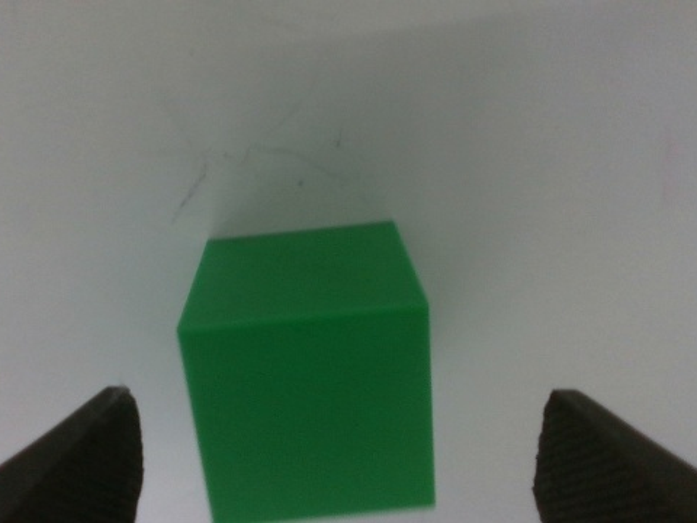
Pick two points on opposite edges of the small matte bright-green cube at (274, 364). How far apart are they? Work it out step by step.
Real span ≈ 4.7 cm
Endpoints: (185, 372), (428, 352)
Span in the image = √((428 − 185)² + (372 − 352)²) = 244 px
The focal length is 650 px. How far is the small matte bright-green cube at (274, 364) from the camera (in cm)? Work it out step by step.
Distance = focal length × real span ÷ span in the image = 650 × 4.7 ÷ 244 = 12.5 cm
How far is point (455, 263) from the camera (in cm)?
17.0
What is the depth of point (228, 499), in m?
0.136
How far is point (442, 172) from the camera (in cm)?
16.1
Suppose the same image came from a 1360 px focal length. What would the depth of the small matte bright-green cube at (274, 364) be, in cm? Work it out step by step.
Distance = focal length × real span ÷ span in the image = 1360 × 4.7 ÷ 244 = 26.2 cm
